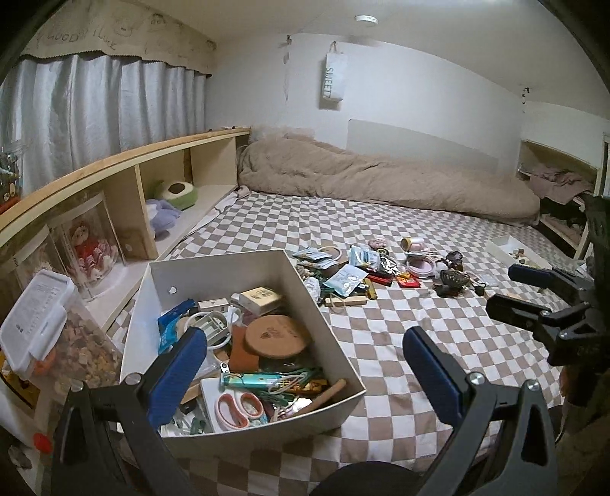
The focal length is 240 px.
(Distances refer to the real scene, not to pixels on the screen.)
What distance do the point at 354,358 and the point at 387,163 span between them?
1.123 m

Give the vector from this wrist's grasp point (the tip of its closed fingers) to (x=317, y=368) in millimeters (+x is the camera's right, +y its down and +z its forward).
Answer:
(21, 120, 185)

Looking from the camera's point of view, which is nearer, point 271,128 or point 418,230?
point 418,230

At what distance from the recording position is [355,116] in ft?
3.845

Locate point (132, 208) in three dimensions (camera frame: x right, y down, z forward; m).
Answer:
(-0.404, -0.127, 0.438)

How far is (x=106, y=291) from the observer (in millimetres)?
404

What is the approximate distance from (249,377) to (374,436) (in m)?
0.200

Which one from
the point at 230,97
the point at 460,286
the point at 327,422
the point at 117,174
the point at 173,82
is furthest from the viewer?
the point at 230,97

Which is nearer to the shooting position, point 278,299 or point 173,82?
point 278,299

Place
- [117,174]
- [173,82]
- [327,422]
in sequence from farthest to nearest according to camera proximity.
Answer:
[173,82], [117,174], [327,422]

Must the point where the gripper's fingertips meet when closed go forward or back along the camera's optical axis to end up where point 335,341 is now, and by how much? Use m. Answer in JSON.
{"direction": "forward", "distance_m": 0.142}

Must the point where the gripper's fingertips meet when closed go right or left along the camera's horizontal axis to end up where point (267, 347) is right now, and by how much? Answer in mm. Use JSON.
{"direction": "left", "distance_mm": 50}

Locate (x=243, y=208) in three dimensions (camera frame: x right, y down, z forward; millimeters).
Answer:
(-236, -214, 903)

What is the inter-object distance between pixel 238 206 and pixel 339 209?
431 mm

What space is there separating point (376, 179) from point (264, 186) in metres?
0.563

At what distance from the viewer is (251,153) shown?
1073 mm

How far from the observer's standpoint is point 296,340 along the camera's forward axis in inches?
13.27

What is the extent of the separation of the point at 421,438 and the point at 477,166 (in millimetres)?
1720

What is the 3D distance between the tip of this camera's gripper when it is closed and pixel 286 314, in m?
0.305

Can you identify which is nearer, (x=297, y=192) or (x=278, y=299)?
(x=278, y=299)

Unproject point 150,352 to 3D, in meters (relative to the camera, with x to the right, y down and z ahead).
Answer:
(-0.237, 0.141, 0.289)

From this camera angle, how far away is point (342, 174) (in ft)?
3.652

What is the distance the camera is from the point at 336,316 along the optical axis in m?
0.481

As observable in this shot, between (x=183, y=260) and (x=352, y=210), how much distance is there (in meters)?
0.790

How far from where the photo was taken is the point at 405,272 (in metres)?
0.615

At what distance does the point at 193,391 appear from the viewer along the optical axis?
0.254 metres

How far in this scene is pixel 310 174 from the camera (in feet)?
3.524
